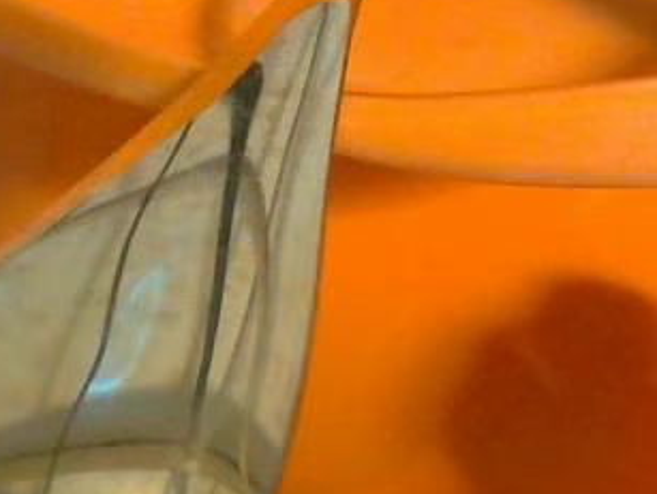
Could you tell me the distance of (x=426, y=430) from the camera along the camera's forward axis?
10.4cm

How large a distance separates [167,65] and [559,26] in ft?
0.267

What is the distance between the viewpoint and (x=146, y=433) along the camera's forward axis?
0.056 meters

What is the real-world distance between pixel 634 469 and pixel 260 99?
60mm

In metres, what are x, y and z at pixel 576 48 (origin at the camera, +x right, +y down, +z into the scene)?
(0.039, -0.031, 0.135)

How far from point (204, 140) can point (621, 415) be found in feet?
0.205

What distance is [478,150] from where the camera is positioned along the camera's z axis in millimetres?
68

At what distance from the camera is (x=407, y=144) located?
0.069 metres

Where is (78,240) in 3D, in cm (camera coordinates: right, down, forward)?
(-1.7, 0.0, 5.9)

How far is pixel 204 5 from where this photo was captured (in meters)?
0.122

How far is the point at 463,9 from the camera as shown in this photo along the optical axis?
135mm

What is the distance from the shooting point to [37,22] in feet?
0.255

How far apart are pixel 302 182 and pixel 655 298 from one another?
0.066 metres

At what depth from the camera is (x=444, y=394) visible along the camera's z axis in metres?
0.107
